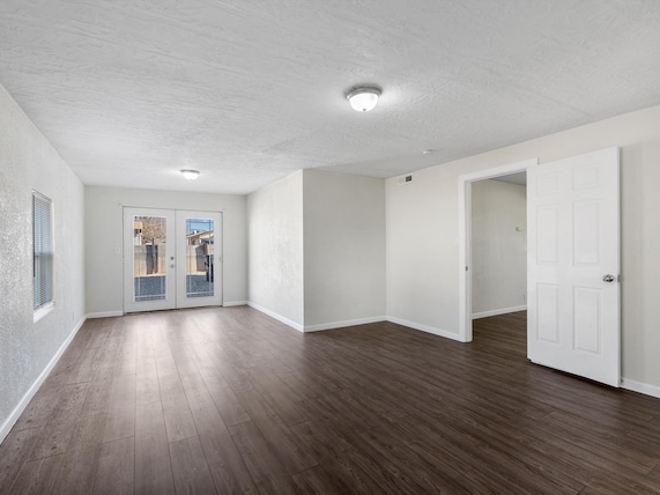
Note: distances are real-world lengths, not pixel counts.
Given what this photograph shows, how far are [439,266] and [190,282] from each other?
5.27 meters

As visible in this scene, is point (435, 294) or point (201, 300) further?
point (201, 300)

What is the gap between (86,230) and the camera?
632cm

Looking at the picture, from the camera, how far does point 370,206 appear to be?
229 inches

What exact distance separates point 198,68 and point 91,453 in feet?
8.57

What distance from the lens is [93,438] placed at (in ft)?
7.61

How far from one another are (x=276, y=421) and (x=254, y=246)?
16.7ft

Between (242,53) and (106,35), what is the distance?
73 cm

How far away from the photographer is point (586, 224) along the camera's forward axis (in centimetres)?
328

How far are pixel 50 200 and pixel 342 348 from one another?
3.81 metres

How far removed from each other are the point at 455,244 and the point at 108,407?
4323 mm

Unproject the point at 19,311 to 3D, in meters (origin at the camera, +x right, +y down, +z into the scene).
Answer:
(-2.49, 0.51, 2.67)

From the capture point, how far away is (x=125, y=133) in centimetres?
346

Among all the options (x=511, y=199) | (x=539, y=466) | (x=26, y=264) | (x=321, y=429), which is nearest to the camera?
(x=539, y=466)

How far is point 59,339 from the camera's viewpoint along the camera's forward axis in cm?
406

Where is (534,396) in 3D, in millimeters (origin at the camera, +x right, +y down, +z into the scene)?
(1796, 1304, 2933)

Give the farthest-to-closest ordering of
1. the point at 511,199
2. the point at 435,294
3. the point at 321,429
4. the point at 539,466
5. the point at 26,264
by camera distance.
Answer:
the point at 511,199, the point at 435,294, the point at 26,264, the point at 321,429, the point at 539,466

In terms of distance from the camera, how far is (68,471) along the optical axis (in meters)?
1.98

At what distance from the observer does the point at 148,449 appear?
2.20 m

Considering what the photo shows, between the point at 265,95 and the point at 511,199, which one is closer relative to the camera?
the point at 265,95

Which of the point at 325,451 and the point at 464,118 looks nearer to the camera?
the point at 325,451

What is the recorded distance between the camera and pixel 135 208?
6.78m

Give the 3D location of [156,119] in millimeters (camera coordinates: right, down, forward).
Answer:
(-1610, -1186, 3097)
